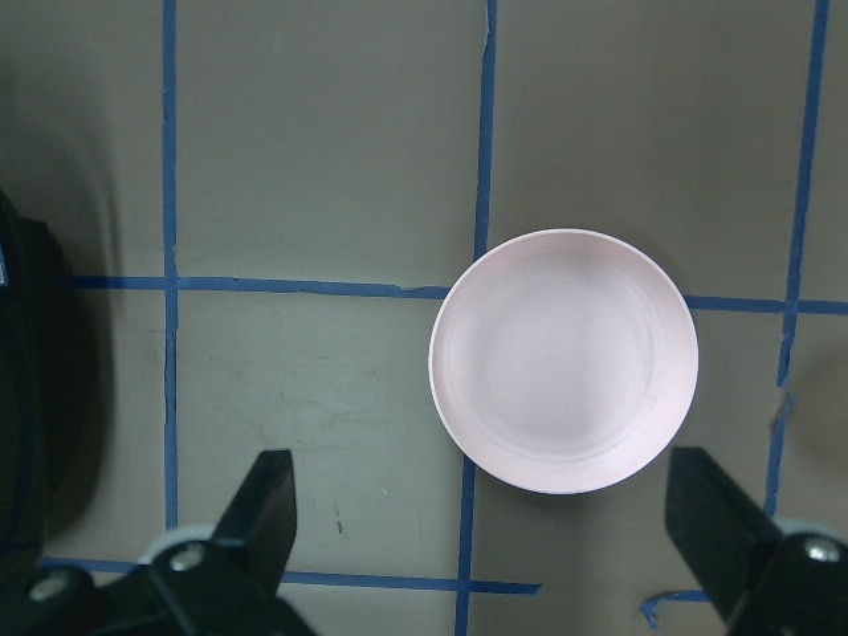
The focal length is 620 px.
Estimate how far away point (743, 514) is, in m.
0.112
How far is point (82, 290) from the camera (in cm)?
47.7
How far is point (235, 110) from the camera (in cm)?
46.1
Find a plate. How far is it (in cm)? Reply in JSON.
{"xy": [563, 343], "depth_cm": 47.0}
